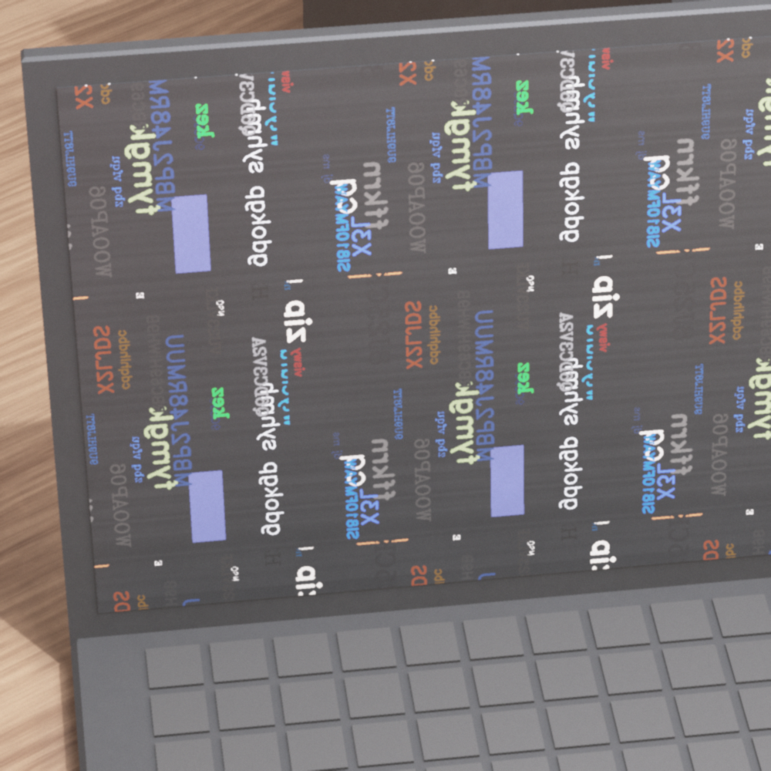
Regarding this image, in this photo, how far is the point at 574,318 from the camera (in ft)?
3.07

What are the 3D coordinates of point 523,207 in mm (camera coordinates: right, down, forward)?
(39, -50, 917)

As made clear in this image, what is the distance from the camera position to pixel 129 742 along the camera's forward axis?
36.87 inches

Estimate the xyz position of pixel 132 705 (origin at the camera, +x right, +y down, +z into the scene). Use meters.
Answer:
(-0.074, 0.093, 0.948)

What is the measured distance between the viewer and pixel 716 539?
0.98m

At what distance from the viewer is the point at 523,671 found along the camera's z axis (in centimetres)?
95.7

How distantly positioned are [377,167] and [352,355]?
0.06 meters

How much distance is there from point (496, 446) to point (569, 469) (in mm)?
24

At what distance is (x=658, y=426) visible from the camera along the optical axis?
957mm

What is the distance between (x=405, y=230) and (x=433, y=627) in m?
0.13

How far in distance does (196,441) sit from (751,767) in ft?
0.61

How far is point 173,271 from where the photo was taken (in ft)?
3.00

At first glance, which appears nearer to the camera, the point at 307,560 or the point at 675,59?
the point at 675,59

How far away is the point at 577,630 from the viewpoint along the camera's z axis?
0.97 metres

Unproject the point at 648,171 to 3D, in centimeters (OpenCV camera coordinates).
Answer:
(7.4, -6.0, 91.7)

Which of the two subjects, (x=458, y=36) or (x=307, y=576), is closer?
(x=458, y=36)

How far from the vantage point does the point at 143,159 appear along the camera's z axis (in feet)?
2.94

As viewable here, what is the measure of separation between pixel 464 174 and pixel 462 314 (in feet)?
0.14

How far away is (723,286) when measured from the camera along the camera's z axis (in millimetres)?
937
